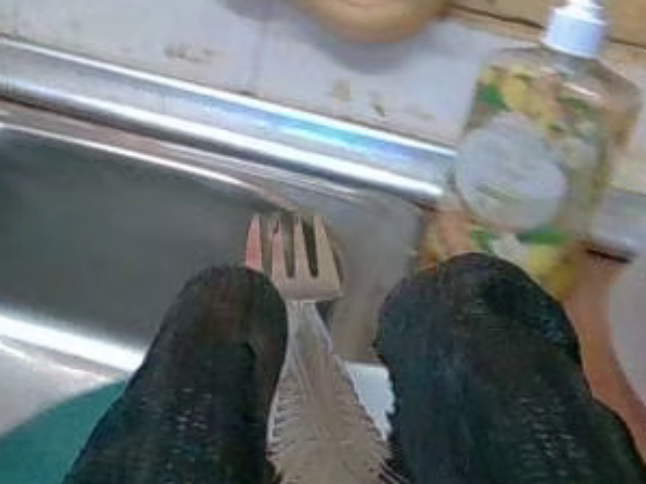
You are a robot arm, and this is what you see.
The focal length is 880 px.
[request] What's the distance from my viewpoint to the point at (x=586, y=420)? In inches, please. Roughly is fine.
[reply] The point at (x=586, y=420) sits about 3 inches away.
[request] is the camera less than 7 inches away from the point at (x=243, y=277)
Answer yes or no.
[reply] yes
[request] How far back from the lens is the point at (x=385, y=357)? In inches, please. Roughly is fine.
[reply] The depth is 4 inches.
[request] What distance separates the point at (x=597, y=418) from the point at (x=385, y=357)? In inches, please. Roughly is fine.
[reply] My estimate is 1 inch.
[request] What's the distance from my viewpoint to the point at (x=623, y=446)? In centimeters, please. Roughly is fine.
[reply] Somewhere near 7 centimeters.
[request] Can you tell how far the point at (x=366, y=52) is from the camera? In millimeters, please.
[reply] I'd say 566 millimeters.
